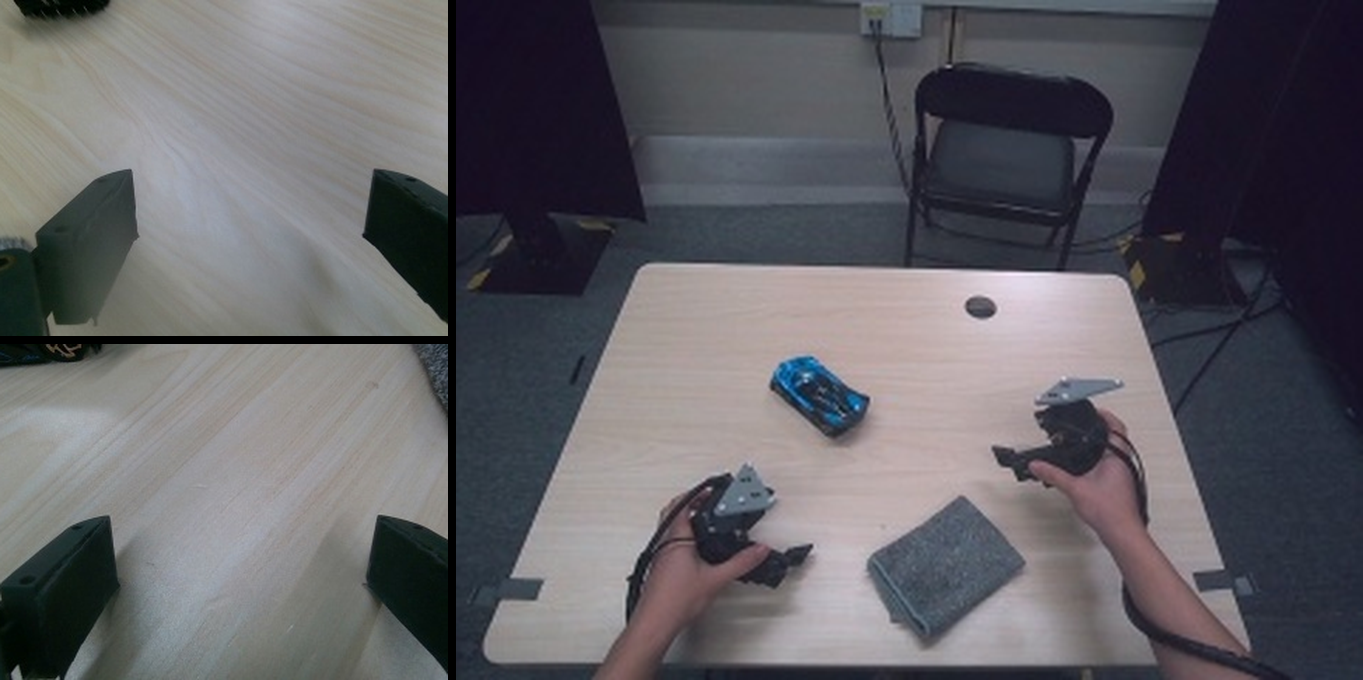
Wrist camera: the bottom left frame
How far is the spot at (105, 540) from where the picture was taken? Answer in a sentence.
From the lens, the spot at (105, 540) is about 8.2 cm away.
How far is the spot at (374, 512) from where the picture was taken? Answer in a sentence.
From the lens, the spot at (374, 512) is about 11.6 cm away.
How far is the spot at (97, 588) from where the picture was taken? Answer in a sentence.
From the lens, the spot at (97, 588) is about 7.7 cm away.
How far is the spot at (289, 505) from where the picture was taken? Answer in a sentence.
From the lens, the spot at (289, 505) is about 11.6 cm away.
